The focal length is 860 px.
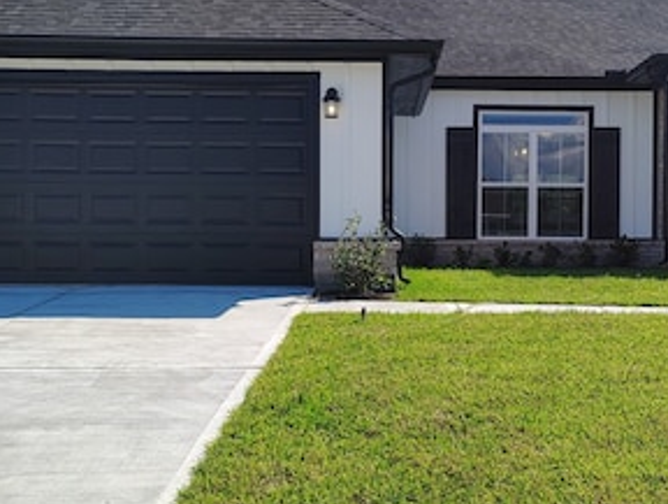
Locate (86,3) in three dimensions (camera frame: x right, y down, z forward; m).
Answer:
(-3.22, -3.25, 11.78)

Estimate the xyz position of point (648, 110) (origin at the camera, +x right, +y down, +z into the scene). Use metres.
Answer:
(5.53, -2.49, 14.93)

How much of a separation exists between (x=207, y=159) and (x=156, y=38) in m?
1.60

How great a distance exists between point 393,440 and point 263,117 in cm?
739

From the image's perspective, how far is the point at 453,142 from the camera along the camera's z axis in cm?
1511

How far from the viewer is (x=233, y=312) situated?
30.3ft

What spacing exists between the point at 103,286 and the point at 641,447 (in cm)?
840

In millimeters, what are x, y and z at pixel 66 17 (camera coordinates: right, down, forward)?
(-3376, -2965, 11410)

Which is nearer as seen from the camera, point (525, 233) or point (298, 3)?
point (298, 3)

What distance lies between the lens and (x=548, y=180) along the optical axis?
15.1 meters

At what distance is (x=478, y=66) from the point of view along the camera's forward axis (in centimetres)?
1502

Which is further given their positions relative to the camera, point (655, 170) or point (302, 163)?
point (655, 170)

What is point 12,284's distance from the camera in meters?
11.6

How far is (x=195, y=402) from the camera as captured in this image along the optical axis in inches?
220

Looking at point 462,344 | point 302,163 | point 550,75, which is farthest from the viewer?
point 550,75

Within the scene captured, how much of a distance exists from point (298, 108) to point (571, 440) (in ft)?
24.8

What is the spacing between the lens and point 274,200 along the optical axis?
447 inches

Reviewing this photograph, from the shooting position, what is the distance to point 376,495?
389cm

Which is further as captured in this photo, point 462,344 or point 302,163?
point 302,163

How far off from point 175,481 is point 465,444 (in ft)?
4.93

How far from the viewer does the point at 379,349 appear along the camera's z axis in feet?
22.5

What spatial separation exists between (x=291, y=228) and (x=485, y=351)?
5.06 m

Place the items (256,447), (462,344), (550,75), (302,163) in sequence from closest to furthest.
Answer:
(256,447), (462,344), (302,163), (550,75)
